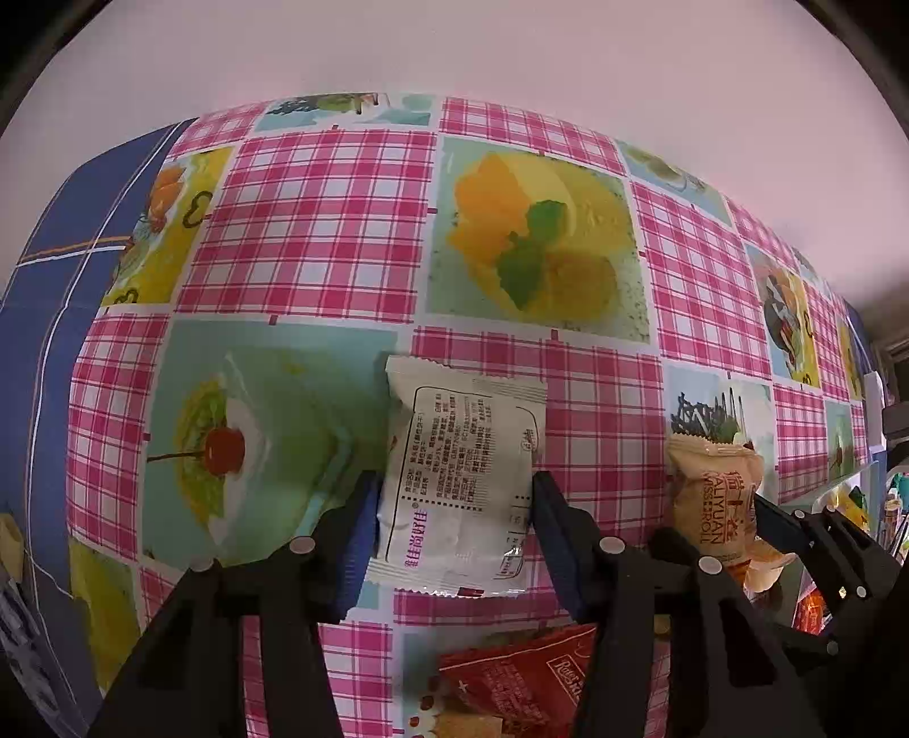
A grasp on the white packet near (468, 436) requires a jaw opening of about 5 centimetres.
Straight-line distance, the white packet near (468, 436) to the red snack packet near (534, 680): 9 centimetres.
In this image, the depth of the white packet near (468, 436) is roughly 11 centimetres.
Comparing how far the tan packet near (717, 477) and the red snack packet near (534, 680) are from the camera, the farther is the tan packet.
